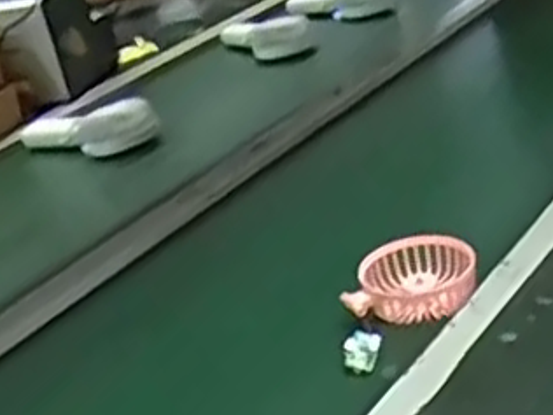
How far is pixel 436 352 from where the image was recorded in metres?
0.716

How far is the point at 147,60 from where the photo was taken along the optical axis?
1.551 m

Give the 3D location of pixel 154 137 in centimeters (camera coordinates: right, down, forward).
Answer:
(-13.7, -8.0, 125.5)

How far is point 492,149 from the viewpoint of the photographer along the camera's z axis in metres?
1.419

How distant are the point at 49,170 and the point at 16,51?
0.192 m

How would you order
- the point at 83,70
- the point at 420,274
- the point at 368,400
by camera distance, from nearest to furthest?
the point at 368,400, the point at 420,274, the point at 83,70

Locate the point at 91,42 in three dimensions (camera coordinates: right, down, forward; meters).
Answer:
(-0.251, -0.227, 1.517)

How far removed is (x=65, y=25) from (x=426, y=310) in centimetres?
86.3

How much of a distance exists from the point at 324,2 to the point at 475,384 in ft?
3.390

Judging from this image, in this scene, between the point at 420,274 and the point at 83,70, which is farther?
the point at 83,70

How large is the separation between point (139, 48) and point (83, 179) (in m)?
0.337

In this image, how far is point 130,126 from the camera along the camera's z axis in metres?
1.256

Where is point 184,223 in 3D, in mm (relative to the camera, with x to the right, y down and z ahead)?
(-86, 15, 1042)

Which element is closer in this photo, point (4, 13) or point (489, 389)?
point (489, 389)

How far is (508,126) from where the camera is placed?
1.464 m

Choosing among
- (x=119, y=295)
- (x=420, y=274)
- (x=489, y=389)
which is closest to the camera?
(x=489, y=389)

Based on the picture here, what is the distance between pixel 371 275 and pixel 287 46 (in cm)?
69.4

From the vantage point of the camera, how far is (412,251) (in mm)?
841

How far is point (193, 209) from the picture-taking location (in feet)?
3.444

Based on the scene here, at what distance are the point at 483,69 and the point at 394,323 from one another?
2.415 feet

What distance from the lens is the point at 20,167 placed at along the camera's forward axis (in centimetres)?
133.0

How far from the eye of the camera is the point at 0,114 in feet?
4.536
